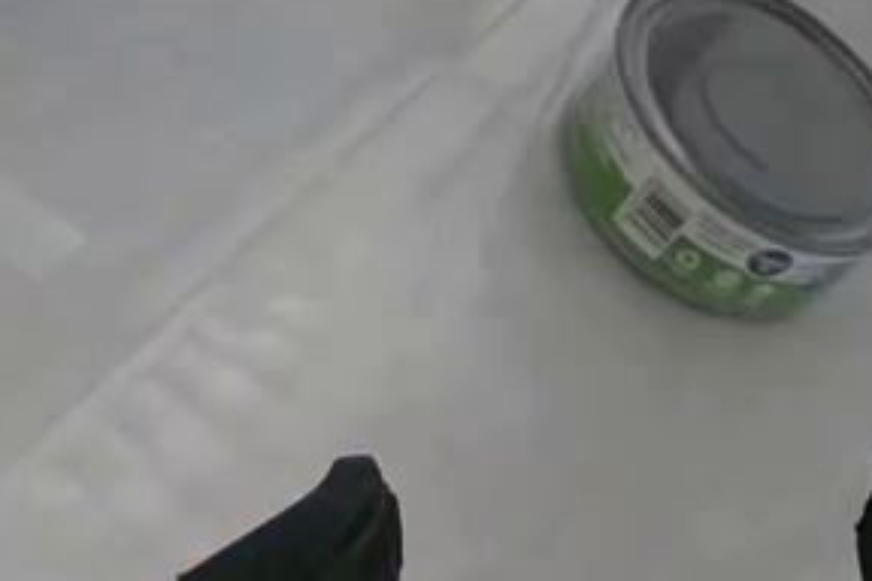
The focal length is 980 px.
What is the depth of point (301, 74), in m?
0.223
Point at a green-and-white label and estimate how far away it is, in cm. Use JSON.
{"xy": [719, 264], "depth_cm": 22.2}
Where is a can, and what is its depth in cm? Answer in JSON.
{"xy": [740, 137], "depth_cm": 22.5}
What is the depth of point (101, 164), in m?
0.190
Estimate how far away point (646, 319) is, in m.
0.231
